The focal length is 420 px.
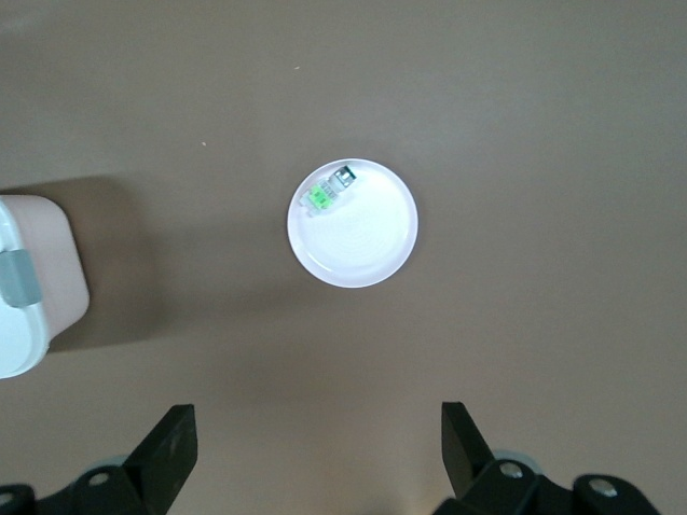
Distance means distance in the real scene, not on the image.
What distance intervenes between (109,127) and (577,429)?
860mm

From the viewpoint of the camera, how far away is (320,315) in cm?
64.2

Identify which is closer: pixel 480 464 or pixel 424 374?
pixel 480 464

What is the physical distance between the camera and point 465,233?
0.61 metres

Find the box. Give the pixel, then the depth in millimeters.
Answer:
(26,286), 478 millimeters

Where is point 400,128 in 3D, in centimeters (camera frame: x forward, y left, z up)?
(58.5, -8.0, 18.1)

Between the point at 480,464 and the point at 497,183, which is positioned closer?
the point at 480,464

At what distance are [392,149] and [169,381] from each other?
502mm

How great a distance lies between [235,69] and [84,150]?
0.813 ft

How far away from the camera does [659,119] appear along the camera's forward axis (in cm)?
57.6

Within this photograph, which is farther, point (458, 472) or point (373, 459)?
point (373, 459)

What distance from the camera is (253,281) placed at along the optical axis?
2.077ft

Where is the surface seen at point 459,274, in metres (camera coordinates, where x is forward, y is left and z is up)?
(0.626, -0.175, -0.025)

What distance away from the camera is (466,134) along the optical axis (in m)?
0.58

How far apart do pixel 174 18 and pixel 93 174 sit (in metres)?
0.25

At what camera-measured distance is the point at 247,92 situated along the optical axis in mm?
578

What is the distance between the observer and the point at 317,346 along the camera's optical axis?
653mm

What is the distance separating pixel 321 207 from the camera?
1.901ft

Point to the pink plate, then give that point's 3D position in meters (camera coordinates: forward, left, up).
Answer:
(366, 241), at (0.615, -0.033, 0.023)
